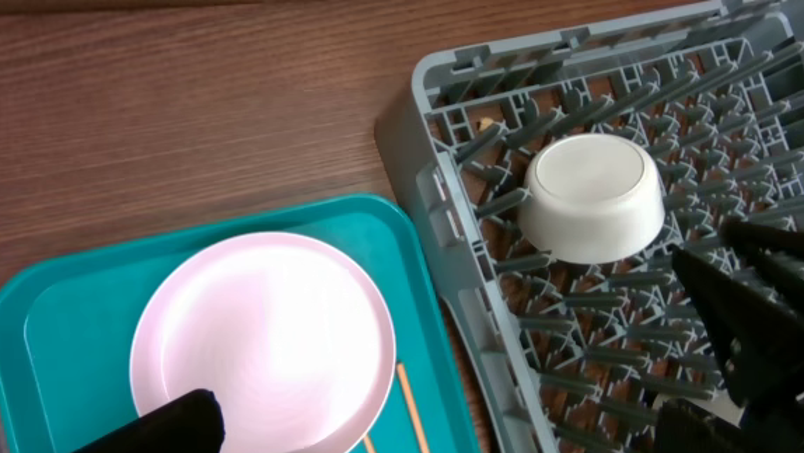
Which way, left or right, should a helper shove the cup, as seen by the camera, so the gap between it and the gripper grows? right
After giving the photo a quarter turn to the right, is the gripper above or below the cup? above
